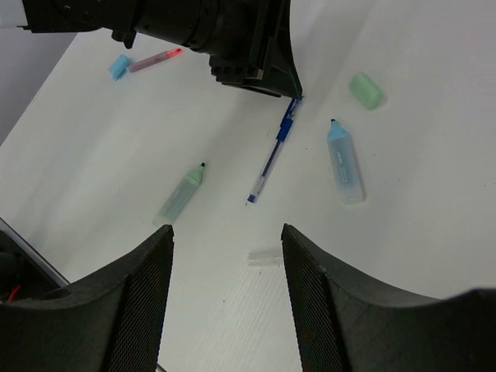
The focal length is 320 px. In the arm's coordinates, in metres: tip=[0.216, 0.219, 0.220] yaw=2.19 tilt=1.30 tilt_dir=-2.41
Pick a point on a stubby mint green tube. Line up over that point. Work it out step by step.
Stubby mint green tube: at (184, 192)
Going straight down, the gripper lands at: (307, 285)
Gap right in the picture ≈ -0.142 m
Gap up in the picture ≈ 0.122 m
Picture right, in the arm's axes = (cos(yaw), sin(yaw)) = (cos(2.19), sin(2.19)) = (-0.580, 0.814)
Picture up, in the arm's axes = (-sin(yaw), cos(yaw)) = (-0.814, -0.580)
Move = gap right * picture right + gap up * picture up = -0.142 * (-0.580, 0.814) + 0.122 * (-0.814, -0.580) = (-0.017, -0.186) m
New position = tip + move = (0.216, 0.219) + (-0.017, -0.186) = (0.199, 0.033) m
Distance to move = sqrt((-0.017)^2 + (-0.186)^2) = 0.187 m
Lined up to begin with (within 0.02 m)? 0.187 >= 0.02, so no
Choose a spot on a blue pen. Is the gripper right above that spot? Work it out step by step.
Blue pen: at (290, 115)
Going straight down, the gripper lands at: (307, 285)
Gap right in the picture ≈ 0.001 m
Gap up in the picture ≈ 0.204 m
Picture right, in the arm's axes = (cos(yaw), sin(yaw)) = (cos(2.19), sin(2.19)) = (-0.580, 0.814)
Picture up, in the arm's axes = (-sin(yaw), cos(yaw)) = (-0.814, -0.580)
Move = gap right * picture right + gap up * picture up = 0.001 * (-0.580, 0.814) + 0.204 * (-0.814, -0.580) = (-0.167, -0.118) m
New position = tip + move = (0.216, 0.219) + (-0.167, -0.118) = (0.049, 0.101) m
Distance to move = sqrt((-0.167)^2 + (-0.118)^2) = 0.204 m
Lined up (within 0.02 m)? 0.204 >= 0.02, so no
